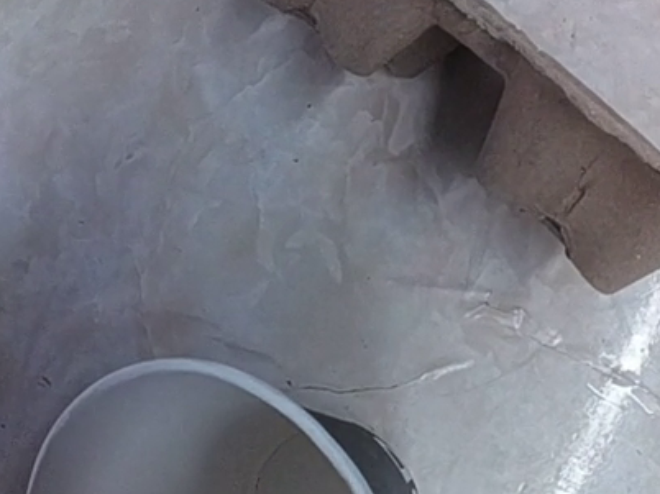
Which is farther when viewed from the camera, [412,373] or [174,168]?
[174,168]

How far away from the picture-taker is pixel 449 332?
8.59 inches

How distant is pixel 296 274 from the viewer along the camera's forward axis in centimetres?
23.0

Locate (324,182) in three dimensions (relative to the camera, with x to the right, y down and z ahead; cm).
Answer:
(-0.2, -2.6, 23.5)

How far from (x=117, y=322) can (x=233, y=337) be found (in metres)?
0.054

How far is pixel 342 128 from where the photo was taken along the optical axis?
237 mm

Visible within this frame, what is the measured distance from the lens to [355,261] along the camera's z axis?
0.228m

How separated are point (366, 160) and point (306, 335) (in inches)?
2.93

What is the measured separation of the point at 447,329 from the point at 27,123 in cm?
22.4

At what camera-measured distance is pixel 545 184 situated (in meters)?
0.165

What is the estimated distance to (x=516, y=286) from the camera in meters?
0.217

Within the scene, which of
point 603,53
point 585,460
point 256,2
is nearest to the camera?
point 585,460

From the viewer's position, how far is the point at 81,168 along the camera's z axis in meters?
0.253

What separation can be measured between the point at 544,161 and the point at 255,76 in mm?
138

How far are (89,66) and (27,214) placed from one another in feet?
0.254

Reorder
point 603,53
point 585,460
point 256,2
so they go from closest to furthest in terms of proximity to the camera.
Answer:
1. point 585,460
2. point 603,53
3. point 256,2

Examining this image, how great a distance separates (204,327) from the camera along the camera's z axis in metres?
0.232

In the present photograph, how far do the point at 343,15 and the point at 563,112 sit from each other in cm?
7.9

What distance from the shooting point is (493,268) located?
0.220 m

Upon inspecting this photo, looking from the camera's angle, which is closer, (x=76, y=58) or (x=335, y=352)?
(x=335, y=352)

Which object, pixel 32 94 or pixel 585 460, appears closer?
pixel 585 460

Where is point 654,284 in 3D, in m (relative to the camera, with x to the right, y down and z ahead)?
(0.131, 0.015, 0.209)

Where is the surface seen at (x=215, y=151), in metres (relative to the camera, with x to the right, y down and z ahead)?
(-0.049, -0.041, 0.244)
